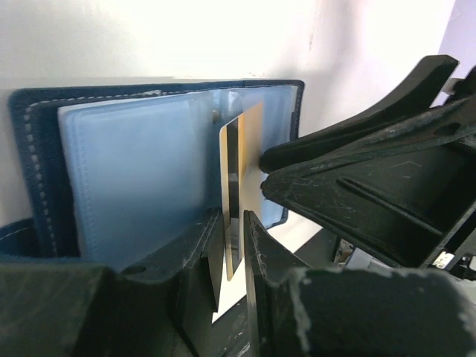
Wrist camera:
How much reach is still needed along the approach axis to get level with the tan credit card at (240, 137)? About 2.2 cm, forward only.
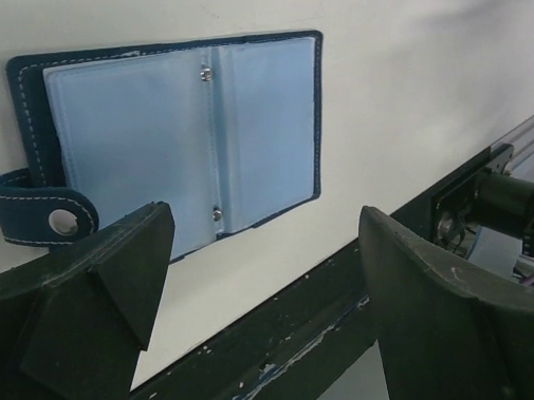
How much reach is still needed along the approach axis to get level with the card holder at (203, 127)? About 5.1 cm, forward only.
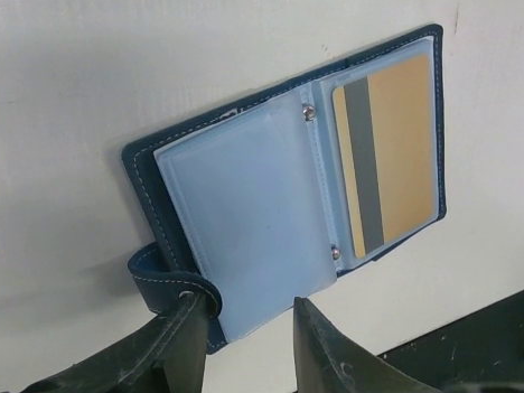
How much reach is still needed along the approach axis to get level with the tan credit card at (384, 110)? About 9.3 cm, forward only.
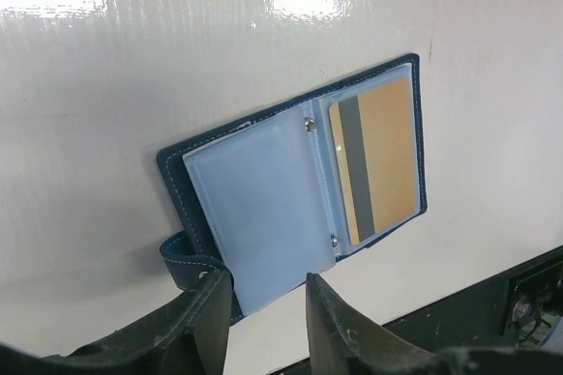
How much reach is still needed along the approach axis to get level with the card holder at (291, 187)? About 6.0 cm, forward only.
